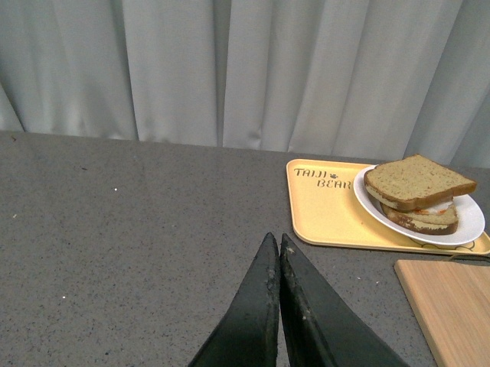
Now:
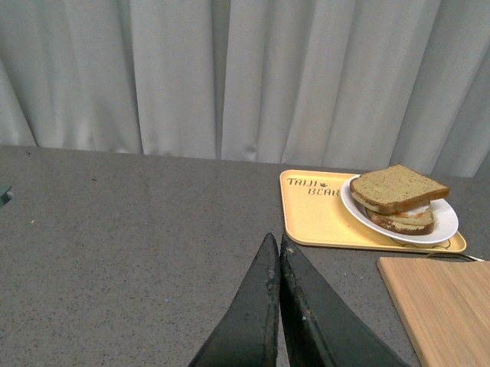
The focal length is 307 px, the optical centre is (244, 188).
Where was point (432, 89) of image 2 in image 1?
[457, 70]
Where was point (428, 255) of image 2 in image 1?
[451, 258]
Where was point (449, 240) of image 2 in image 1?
[473, 241]
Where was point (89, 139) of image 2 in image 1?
[80, 124]
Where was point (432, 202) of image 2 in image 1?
[455, 197]
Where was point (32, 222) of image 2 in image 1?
[14, 216]
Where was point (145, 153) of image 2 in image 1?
[141, 139]
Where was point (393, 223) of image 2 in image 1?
[413, 221]
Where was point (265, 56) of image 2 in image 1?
[272, 32]
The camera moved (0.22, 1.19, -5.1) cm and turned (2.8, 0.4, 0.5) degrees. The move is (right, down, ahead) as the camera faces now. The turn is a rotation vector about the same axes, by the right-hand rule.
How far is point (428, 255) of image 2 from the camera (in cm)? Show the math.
In image 1: (451, 258)
Lens distortion: small
Corrected for the turn = (451, 258) rotated by (-2.8, -0.4, -0.5) degrees = (451, 272)
Disparity in x = 451 - 428 = 23 px
Pixels from centre = 451 - 244 = 207 px
Depth = (focal length * move right - pixels from centre * move ahead) / disparity = (307 * 0.22 - 207 * (-5.1)) / 23 = (67.54 - (-1055.7)) / 23 = 1123.24 / 23 = 48.8 cm
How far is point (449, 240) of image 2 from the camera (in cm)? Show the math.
In image 1: (473, 241)
Lens distortion: small
Corrected for the turn = (473, 241) rotated by (-2.8, -0.4, -0.5) degrees = (472, 254)
Disparity in x = 472 - 449 = 23 px
Pixels from centre = 472 - 244 = 228 px
Depth = (focal length * move right - pixels from centre * move ahead) / disparity = (307 * 0.22 - 228 * (-5.1)) / 23 = (67.54 - (-1162.8)) / 23 = 1230.34 / 23 = 53.5 cm
